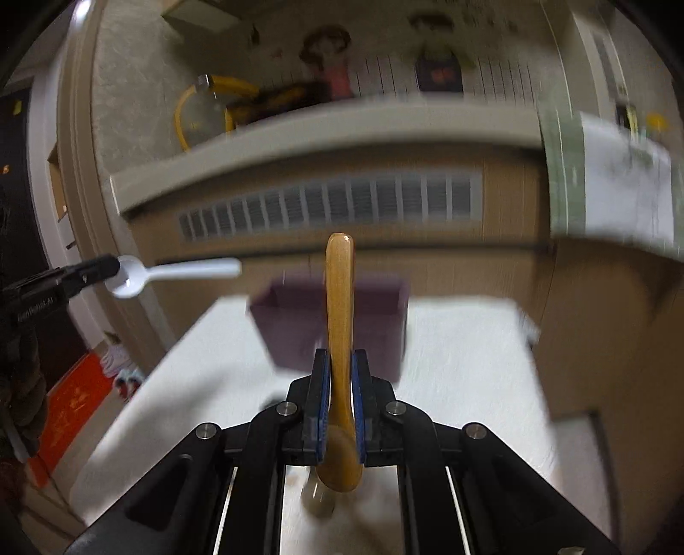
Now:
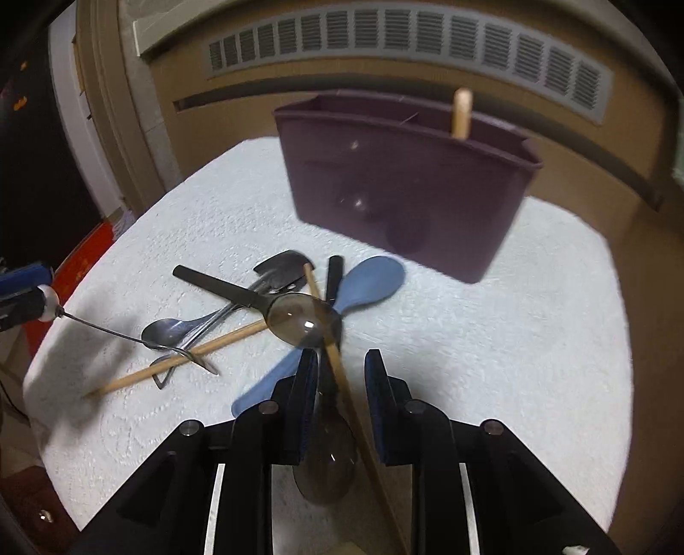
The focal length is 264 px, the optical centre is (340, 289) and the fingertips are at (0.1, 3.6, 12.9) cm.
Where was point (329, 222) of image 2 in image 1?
[298, 366]
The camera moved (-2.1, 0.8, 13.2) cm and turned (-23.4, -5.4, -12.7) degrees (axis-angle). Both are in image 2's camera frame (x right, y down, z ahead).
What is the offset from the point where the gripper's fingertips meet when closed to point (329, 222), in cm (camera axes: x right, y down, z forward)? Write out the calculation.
Same point in image 1: (298, 366)
Lens distortion: too large to triangulate
Depth ~ 21.7 cm
Right of the camera = (x - centre x) * depth / focal length = (329 - 340) * 21.7 / 264 = -0.9 cm
Down from the camera = (y - centre y) * depth / focal length = (222 - 289) * 21.7 / 264 = -5.5 cm
From the fingertips = (right, down, depth) - fingertips = (-0.9, -5.5, 21.7) - (0.1, 3.6, 12.9) = (-1.0, -9.1, 8.8) cm
Would the fingertips close on that exact spot? no
